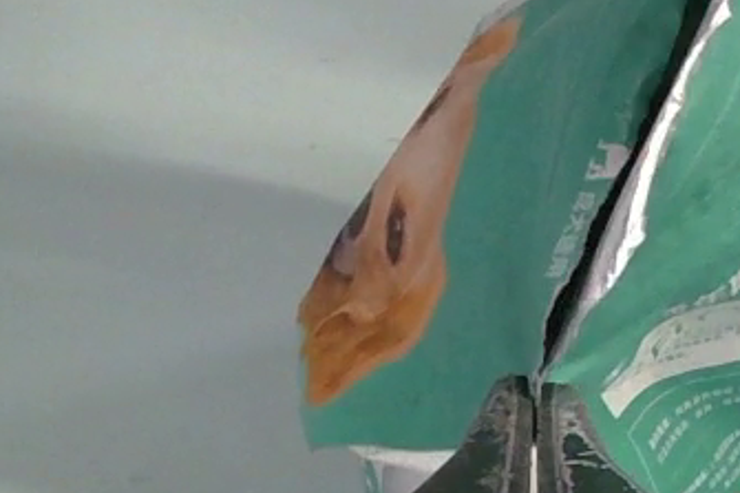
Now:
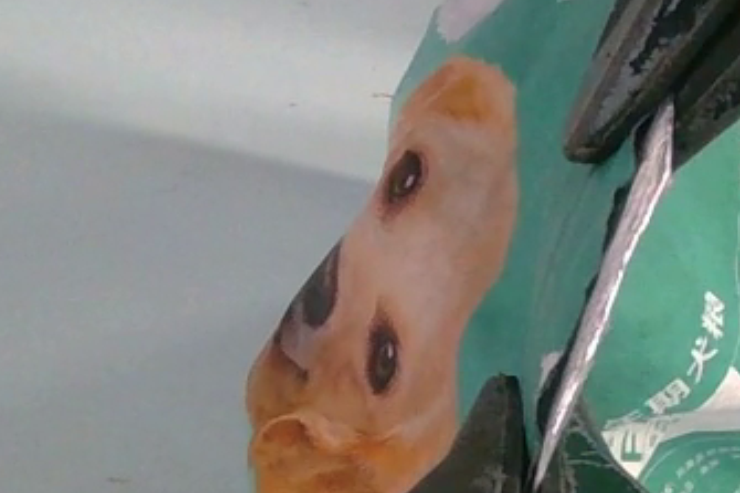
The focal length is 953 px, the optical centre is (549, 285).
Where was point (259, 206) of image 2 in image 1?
[278, 237]
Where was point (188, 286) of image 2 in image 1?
[211, 306]
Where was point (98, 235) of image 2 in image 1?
[129, 259]
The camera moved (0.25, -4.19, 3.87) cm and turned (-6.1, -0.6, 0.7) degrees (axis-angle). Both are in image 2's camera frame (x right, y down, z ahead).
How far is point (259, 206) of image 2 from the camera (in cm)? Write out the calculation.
In image 1: (278, 237)
Lens distortion: small
Corrected for the turn = (278, 237) rotated by (6.1, 0.6, -0.7) degrees = (285, 138)
Shift in y = 138 − 206 = -68 px
Pixels from centre = 138 − 285 = -147 px
Depth = (focal length × move down − pixels from centre × move ahead) ÷ shift = (953 × (-4.19) − (-147) × 3.87) ÷ (-68) = (-3993.07 − (-568.89)) ÷ (-68) = -3424.18 ÷ (-68) = 50.4 cm
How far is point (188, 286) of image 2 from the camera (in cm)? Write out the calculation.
In image 1: (211, 306)
Lens distortion: small
Corrected for the turn = (211, 306) rotated by (6.1, 0.6, -0.7) degrees = (221, 209)
Shift in y = 209 − 286 = -77 px
Pixels from centre = 209 − 285 = -76 px
Depth = (focal length × move down − pixels from centre × move ahead) ÷ shift = (953 × (-4.19) − (-76) × 3.87) ÷ (-77) = (-3993.07 − (-294.12)) ÷ (-77) = -3698.95 ÷ (-77) = 48.0 cm
